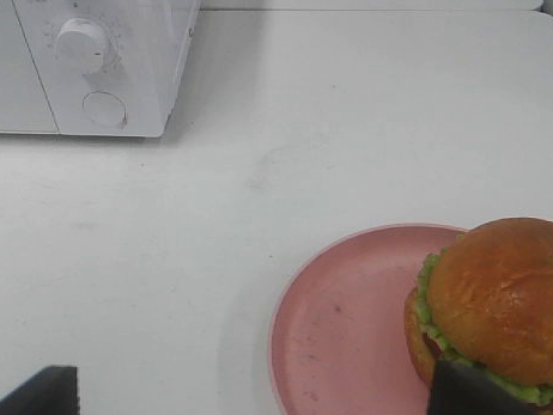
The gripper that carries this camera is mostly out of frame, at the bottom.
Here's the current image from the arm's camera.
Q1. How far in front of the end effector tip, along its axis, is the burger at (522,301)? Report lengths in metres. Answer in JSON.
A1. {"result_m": 0.173}

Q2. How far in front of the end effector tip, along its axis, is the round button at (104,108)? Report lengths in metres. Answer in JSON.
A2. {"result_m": 0.415}

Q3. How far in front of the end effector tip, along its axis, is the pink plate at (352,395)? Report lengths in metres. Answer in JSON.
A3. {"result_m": 0.216}

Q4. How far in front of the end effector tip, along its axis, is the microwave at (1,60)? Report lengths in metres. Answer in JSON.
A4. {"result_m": 0.403}

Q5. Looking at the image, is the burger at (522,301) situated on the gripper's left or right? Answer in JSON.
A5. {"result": "right"}

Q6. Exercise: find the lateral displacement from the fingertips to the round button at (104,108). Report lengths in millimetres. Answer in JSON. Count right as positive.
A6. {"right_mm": -115}

